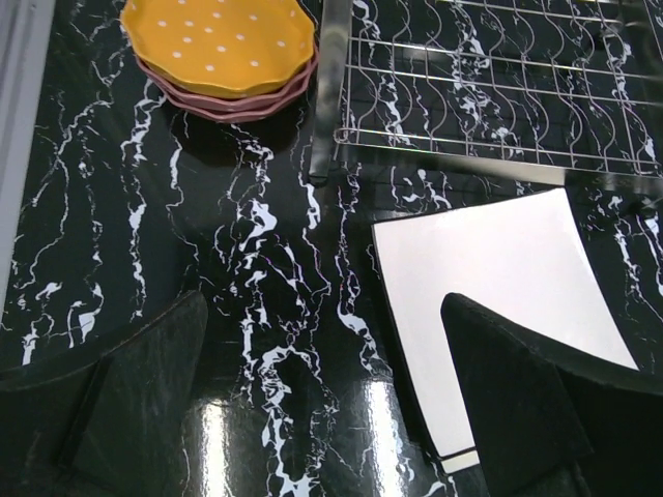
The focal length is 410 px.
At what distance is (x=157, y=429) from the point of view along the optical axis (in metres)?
0.105

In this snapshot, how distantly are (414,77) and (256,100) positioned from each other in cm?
21.2

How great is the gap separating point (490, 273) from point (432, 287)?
0.201 ft

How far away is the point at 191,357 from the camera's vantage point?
13.1cm

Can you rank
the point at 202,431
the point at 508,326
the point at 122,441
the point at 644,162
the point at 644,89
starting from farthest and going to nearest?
the point at 644,89, the point at 644,162, the point at 202,431, the point at 508,326, the point at 122,441

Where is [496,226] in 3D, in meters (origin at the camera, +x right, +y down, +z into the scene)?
(0.164, -0.026, 0.405)

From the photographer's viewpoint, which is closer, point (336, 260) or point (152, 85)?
point (336, 260)

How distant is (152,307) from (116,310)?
3.2cm

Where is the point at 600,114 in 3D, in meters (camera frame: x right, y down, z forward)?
(0.342, -0.177, 0.511)

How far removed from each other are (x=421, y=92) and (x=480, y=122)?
0.081 metres

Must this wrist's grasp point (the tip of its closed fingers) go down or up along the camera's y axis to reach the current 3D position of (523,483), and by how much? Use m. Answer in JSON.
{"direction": "down", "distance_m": 0.033}

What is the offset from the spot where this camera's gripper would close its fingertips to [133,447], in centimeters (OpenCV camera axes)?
(-4.4, 2.6, -5.7)

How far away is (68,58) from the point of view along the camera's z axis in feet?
1.514

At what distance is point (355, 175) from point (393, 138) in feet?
0.225

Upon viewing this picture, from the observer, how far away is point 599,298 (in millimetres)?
393

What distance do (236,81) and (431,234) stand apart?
0.248 metres

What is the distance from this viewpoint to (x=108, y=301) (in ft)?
1.226

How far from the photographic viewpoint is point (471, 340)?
12.3cm

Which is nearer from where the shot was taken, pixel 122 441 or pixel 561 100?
pixel 122 441

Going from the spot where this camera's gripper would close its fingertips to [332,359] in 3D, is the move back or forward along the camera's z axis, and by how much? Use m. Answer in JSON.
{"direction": "forward", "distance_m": 0.227}

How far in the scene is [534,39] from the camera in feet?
1.790

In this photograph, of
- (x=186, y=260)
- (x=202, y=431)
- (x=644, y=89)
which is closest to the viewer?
(x=202, y=431)

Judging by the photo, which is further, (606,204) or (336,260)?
(606,204)

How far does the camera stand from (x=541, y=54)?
0.537m

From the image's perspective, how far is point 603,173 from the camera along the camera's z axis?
0.399 m

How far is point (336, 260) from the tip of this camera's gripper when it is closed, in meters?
0.260

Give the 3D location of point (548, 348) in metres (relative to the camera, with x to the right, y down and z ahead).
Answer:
(0.050, 0.022, 0.093)
